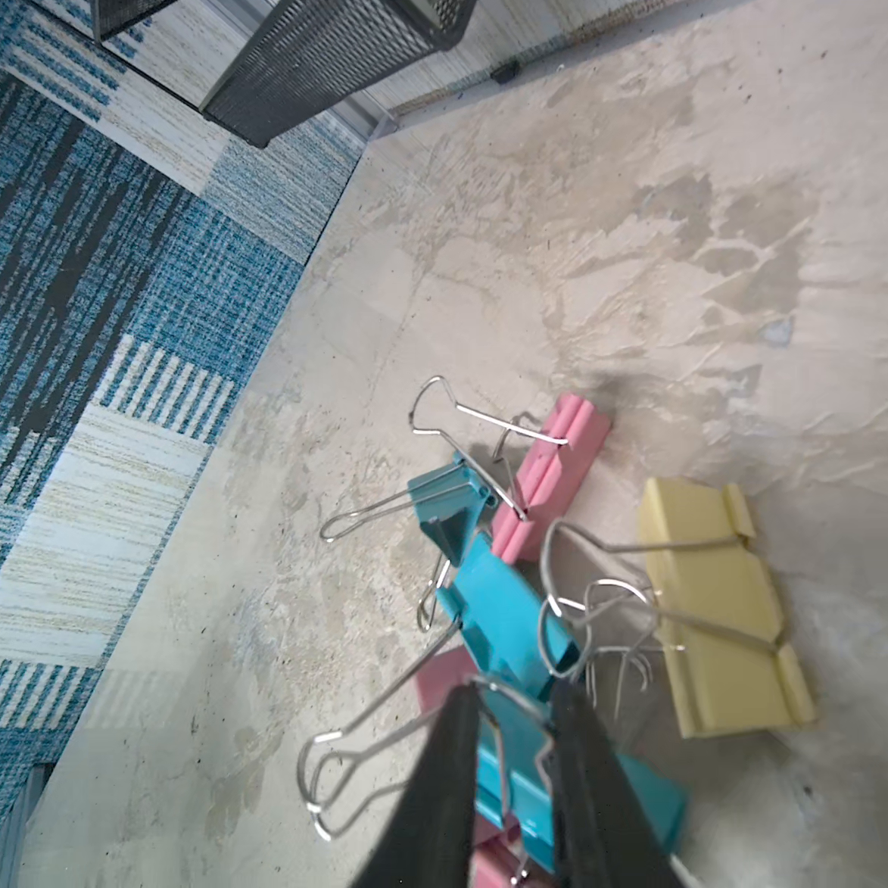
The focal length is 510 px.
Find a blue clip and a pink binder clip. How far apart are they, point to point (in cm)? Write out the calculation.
Blue clip: pixel (532, 807), depth ≈ 11.7 cm
Pink binder clip: pixel (552, 469), depth ≈ 15.4 cm
Gap across the image ≈ 7.0 cm
Depth gap = 15.4 - 11.7 = 3.7 cm
Distance = sqrt(gap across the image^2 + depth gap^2) = sqrt(7.0^2 + 3.7^2) = 7.9 cm
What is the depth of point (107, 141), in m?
0.449
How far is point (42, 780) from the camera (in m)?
0.539
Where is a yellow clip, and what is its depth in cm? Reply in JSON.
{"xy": [739, 687], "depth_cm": 10.2}
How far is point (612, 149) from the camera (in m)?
0.230
